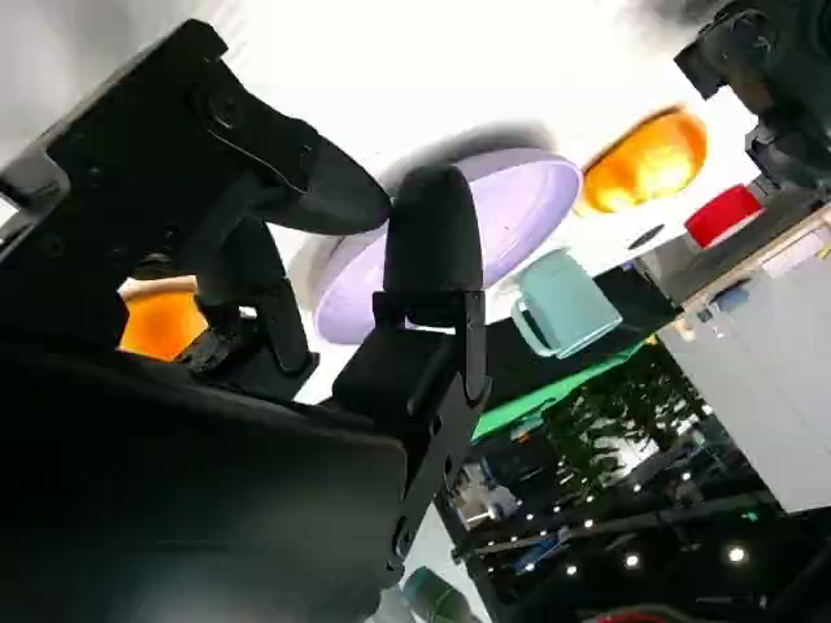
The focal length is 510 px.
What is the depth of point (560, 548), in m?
4.379
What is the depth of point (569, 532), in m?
4.344
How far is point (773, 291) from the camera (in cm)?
212.4
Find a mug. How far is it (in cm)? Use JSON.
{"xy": [573, 314], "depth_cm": 50.5}
